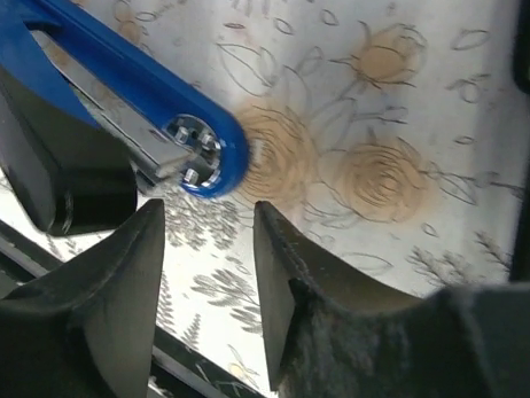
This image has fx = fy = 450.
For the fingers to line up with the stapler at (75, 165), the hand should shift 3.6 centimetres left.
